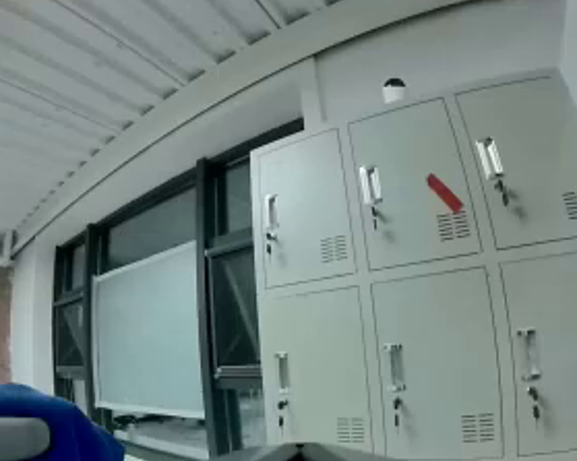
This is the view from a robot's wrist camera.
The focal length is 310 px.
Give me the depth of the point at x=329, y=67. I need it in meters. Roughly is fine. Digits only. 1.6
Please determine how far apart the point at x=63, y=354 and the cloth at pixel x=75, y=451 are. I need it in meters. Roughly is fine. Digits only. 3.8
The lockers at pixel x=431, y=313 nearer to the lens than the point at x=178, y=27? Yes.
